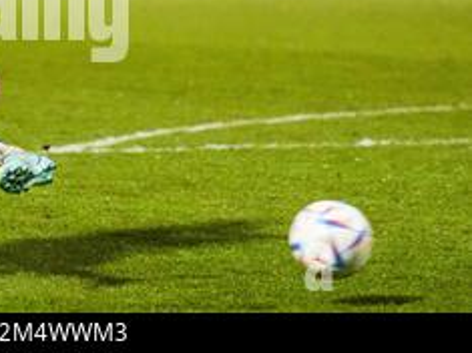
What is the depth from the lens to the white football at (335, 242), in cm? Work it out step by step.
Edge pixels: (287, 237), (373, 237)
Actual size across the line of sight ≈ 32.8 cm
Size in pixels = 373 - 287 = 86 px
Focal length ≈ 3700 px
Distance from the camera = focal length · actual size / size in pixels = 3700 · 32.8 / 86 = 1411.2 cm
